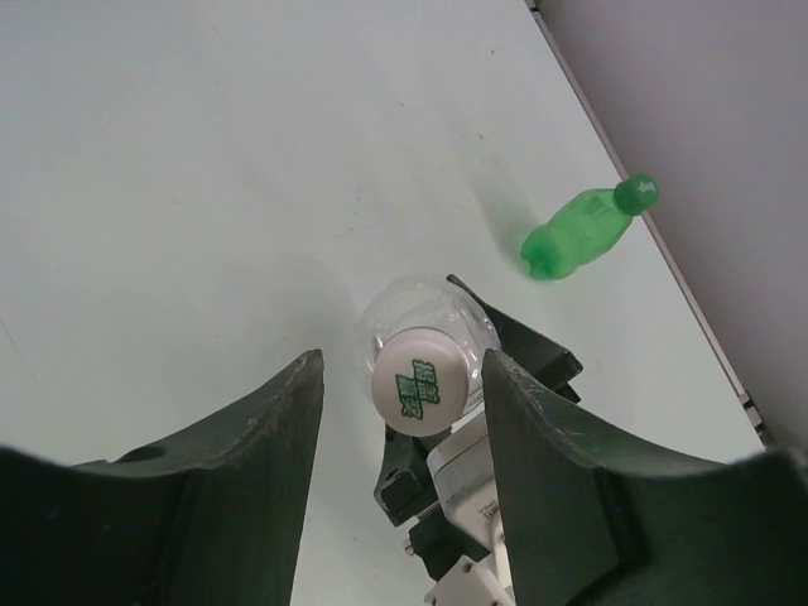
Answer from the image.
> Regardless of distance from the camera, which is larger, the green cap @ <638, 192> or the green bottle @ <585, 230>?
green bottle
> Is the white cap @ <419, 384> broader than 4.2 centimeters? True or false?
False.
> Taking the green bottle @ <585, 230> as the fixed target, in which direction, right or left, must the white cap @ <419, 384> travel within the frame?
right
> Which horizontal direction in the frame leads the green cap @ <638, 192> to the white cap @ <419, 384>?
left
